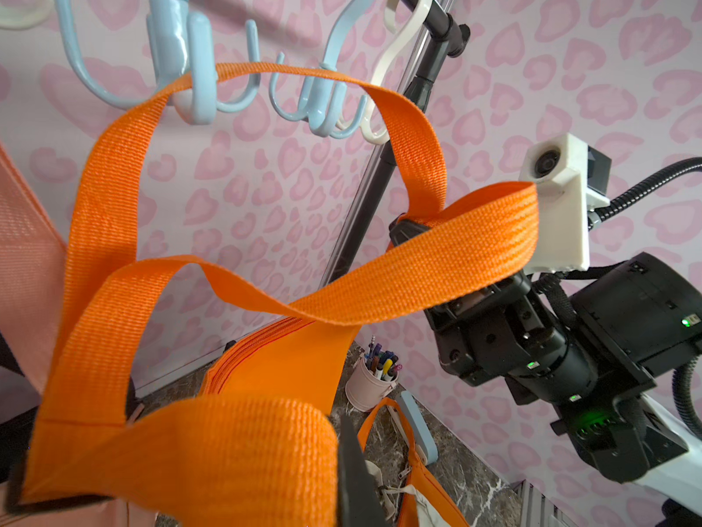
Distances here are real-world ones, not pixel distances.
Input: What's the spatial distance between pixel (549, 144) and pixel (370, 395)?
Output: They're about 61.8 centimeters apart.
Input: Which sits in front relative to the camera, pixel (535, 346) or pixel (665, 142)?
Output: Pretty sure it's pixel (535, 346).
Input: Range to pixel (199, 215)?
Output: Maybe 48.2 centimeters.
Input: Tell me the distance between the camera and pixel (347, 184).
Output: Maybe 78.5 centimeters.
